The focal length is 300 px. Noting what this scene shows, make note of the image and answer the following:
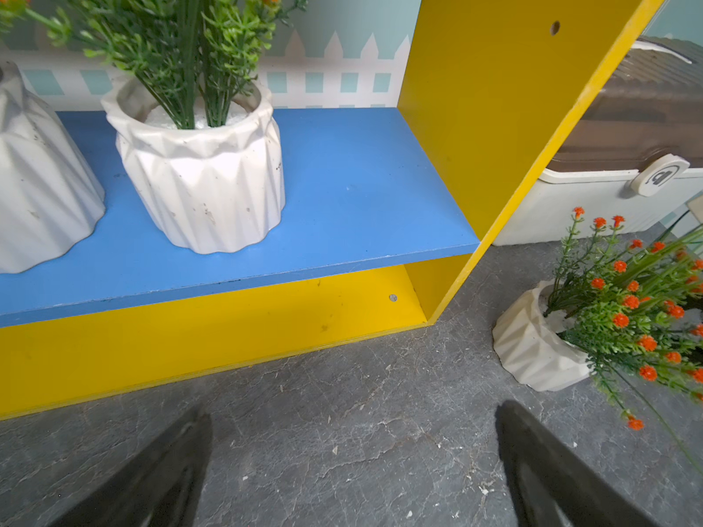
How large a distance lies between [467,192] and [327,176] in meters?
0.119

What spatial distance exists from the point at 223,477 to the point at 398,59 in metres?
0.578

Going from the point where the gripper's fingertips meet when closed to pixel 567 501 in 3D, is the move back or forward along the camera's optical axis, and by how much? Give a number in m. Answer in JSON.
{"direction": "back", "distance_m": 0.035}

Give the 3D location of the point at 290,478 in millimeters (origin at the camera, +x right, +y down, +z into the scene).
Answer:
(-51, 168, 251)

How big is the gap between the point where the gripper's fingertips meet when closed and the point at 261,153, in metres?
0.139

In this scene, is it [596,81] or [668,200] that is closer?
[596,81]

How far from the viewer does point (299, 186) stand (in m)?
0.246

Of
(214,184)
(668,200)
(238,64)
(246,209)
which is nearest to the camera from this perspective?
(238,64)

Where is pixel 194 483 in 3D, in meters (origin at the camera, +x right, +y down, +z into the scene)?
(-0.047, 0.062, 0.091)

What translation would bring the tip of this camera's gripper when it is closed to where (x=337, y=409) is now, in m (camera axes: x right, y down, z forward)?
(-0.014, 0.083, 0.189)

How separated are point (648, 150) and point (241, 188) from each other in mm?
455

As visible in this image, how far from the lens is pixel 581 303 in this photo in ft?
0.854

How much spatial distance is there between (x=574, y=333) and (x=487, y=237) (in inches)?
4.79

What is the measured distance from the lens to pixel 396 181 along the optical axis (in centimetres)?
26.5

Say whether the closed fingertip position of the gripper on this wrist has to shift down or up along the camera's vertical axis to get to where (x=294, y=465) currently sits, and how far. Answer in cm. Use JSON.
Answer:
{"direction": "down", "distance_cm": 11.4}

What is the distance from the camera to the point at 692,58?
0.367 meters

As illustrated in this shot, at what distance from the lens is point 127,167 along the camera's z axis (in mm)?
156

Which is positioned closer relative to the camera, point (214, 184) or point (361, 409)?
point (214, 184)

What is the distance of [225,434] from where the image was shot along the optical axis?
0.861 ft

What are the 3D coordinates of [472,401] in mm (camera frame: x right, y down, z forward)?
(125, 133, 307)

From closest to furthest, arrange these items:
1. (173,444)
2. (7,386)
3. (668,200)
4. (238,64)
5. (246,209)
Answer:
(173,444) < (238,64) < (246,209) < (7,386) < (668,200)

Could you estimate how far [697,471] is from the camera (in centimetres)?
29.9

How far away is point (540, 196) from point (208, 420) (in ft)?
1.275

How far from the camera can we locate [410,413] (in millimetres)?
293

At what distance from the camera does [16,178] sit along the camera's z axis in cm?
14.8

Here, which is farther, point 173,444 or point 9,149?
point 9,149

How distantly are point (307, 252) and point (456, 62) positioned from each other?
7.37 inches
